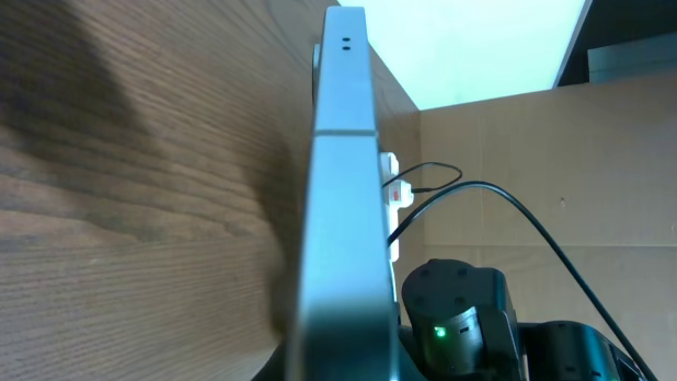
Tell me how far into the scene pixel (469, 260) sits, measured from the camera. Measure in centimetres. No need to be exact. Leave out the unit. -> 100
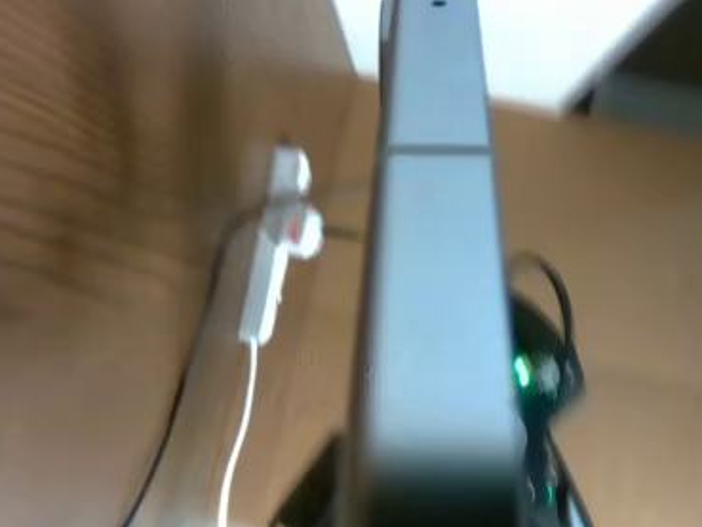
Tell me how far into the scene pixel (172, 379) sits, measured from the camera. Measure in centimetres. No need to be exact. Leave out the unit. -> 50
